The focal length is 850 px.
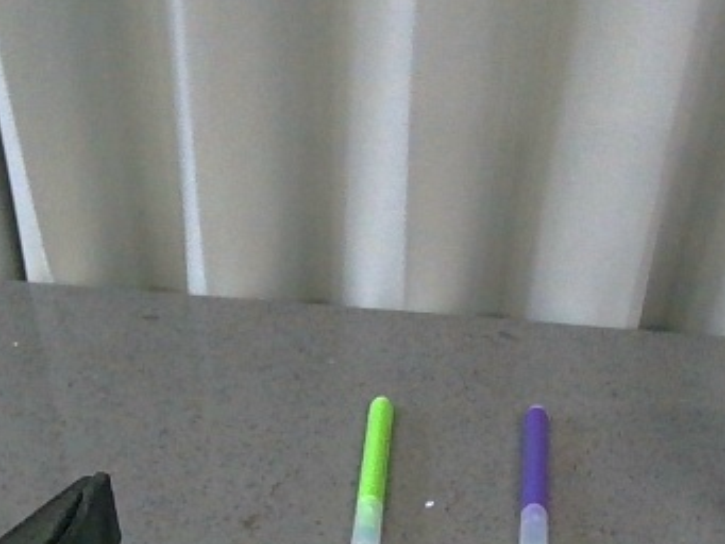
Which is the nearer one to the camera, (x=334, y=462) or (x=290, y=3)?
(x=334, y=462)

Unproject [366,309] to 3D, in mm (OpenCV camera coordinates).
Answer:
(4, 31, 692)

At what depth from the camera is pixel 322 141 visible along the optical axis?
64.4 cm

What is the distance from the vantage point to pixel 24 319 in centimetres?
65.6

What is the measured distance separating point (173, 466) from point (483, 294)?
30.0 centimetres

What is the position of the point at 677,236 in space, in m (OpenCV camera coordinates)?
(0.246, -0.027, 0.663)

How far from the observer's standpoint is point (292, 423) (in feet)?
1.798

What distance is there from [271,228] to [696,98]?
325 mm

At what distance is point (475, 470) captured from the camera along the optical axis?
1.681 ft

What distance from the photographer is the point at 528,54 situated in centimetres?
59.9

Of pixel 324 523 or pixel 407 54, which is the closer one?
pixel 324 523

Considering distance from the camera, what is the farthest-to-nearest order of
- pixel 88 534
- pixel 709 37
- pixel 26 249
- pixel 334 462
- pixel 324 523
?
pixel 26 249 > pixel 709 37 > pixel 334 462 > pixel 324 523 > pixel 88 534

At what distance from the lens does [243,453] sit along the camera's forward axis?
0.520 metres

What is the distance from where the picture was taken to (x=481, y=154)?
626 millimetres

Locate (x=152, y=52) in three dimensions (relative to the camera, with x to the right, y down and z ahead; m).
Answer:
(-0.150, -0.156, 0.619)

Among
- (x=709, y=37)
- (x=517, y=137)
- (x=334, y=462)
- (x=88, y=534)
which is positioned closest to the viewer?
(x=88, y=534)

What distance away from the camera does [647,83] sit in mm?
582

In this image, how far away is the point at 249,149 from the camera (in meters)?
0.636

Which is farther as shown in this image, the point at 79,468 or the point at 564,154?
the point at 564,154

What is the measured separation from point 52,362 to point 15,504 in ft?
0.490

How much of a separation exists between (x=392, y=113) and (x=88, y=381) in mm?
282

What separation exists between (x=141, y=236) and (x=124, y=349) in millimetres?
119

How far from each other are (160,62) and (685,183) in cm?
39.3
